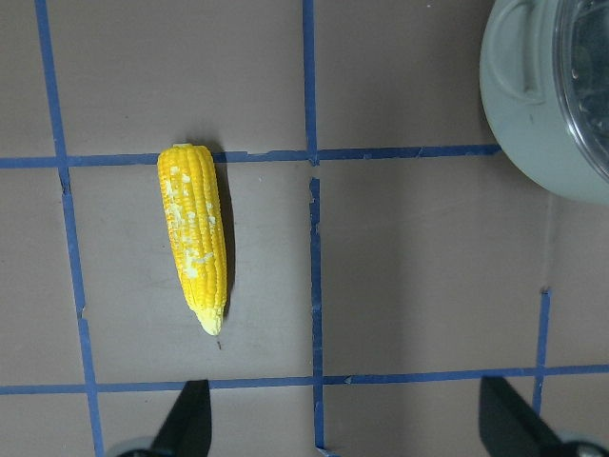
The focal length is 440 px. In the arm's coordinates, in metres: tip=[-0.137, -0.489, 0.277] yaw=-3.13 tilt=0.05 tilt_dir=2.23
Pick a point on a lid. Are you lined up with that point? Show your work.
Lid: at (584, 124)
Going straight down, the gripper lands at: (312, 243)
Error right in the picture ~ 0.177 m
Error up in the picture ~ 0.102 m
Picture right, in the arm's axes = (cos(yaw), sin(yaw)) = (cos(-3.13), sin(-3.13)) = (-1.000, -0.012)
Picture up, in the arm's axes = (-sin(yaw), cos(yaw)) = (0.012, -1.000)
Move = error right * picture right + error up * picture up = 0.177 * (-1.000, -0.012) + 0.102 * (0.012, -1.000) = (-0.176, -0.104) m
Target = tip + move = (-0.137, -0.489) + (-0.176, -0.104) = (-0.313, -0.593) m
Distance to move = sqrt((-0.176)**2 + (-0.104)**2) = 0.204 m
Lined up (within 0.02 m)? 0.204 >= 0.02, so no
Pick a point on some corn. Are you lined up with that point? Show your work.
Corn: at (186, 173)
Going straight down, the gripper lands at: (312, 243)
Error right in the picture ~ -0.108 m
Error up in the picture ~ 0.074 m
Picture right, in the arm's axes = (cos(yaw), sin(yaw)) = (cos(-3.13), sin(-3.13)) = (-1.000, -0.012)
Picture up, in the arm's axes = (-sin(yaw), cos(yaw)) = (0.012, -1.000)
Move = error right * picture right + error up * picture up = -0.108 * (-1.000, -0.012) + 0.074 * (0.012, -1.000) = (0.109, -0.073) m
Target = tip + move = (-0.137, -0.489) + (0.109, -0.073) = (-0.028, -0.562) m
Distance to move = sqrt(0.109**2 + (-0.073)**2) = 0.131 m
Lined up (within 0.02 m)? 0.131 >= 0.02, so no
